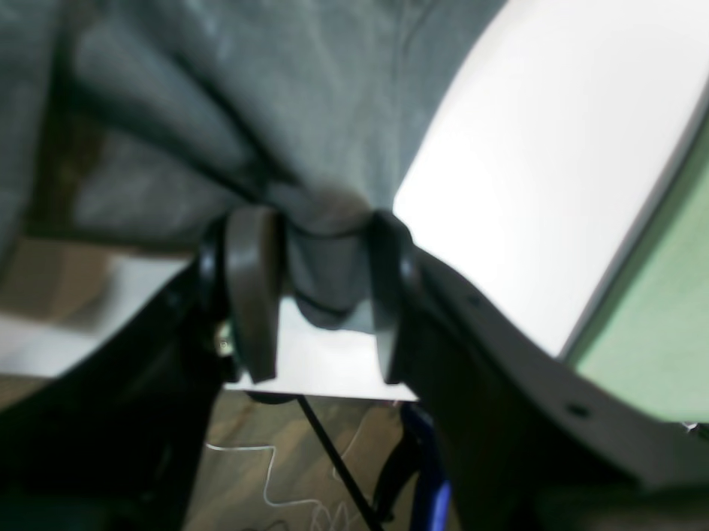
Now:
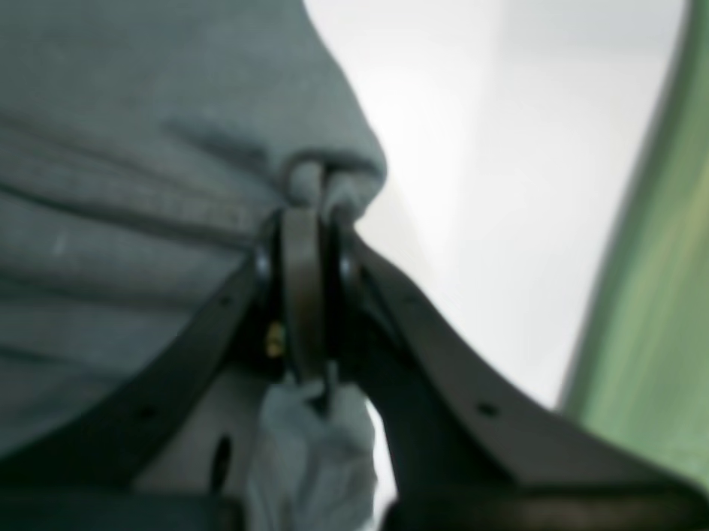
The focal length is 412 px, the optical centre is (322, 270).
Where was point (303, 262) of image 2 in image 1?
moved
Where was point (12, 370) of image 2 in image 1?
out of view
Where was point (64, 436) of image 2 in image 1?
on the gripper
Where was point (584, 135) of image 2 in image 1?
out of view
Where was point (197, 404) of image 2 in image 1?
on the gripper
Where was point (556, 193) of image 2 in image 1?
out of view
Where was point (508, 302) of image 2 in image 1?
out of view
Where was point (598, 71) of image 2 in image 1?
out of view
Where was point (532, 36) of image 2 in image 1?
out of view
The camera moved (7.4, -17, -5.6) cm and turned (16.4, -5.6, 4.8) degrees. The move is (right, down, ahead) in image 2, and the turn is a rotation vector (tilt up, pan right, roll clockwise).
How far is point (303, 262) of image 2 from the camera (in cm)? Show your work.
Match in image 1: it moved, so can't triangulate
Estimated depth ≈ 9.6 cm
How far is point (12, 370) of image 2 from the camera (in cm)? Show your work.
Match in image 1: out of view, so can't triangulate
Estimated depth ≈ 13.0 cm
